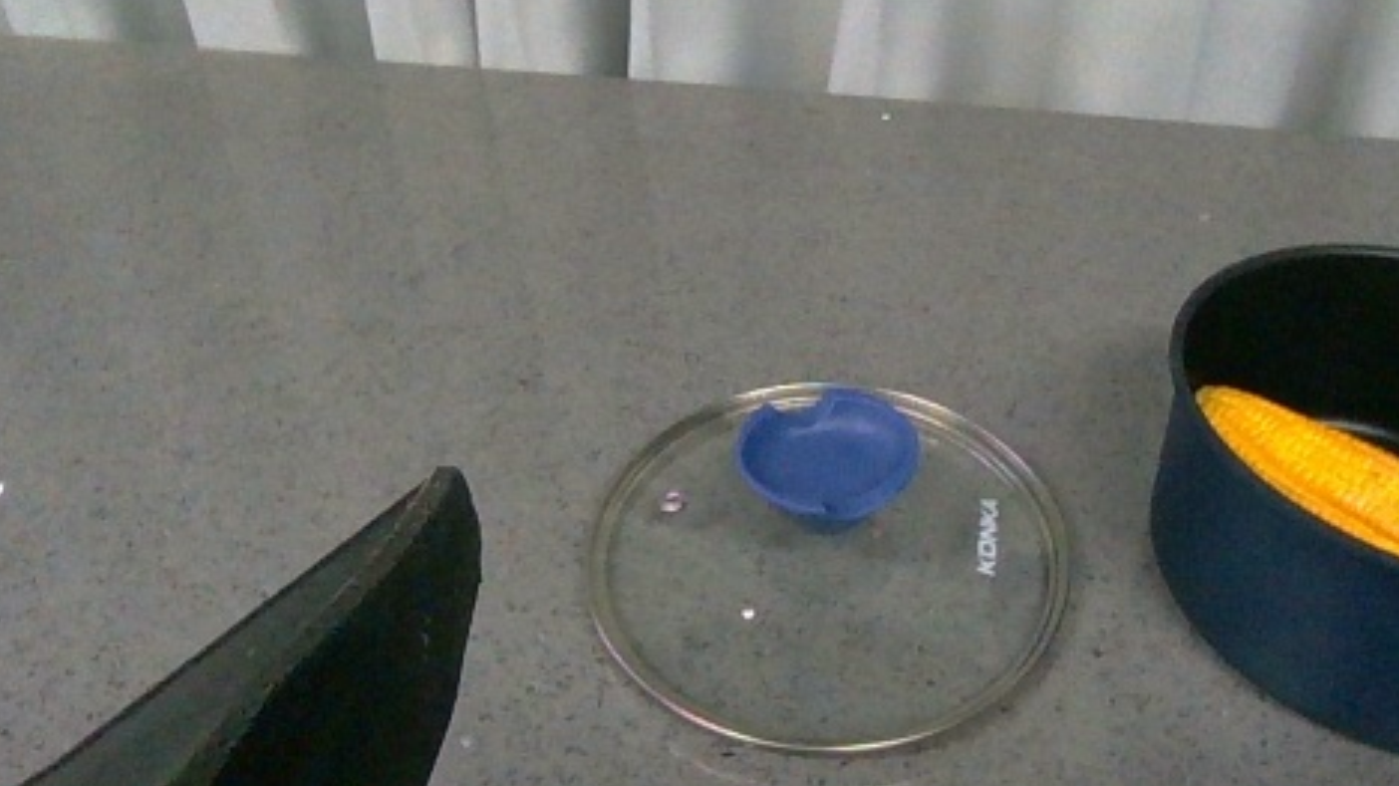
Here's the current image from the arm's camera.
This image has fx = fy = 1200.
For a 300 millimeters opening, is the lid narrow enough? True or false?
true
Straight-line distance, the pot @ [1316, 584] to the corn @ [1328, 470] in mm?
about 37 millimeters
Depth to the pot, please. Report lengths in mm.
about 342 millimeters
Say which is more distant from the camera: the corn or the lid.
the lid
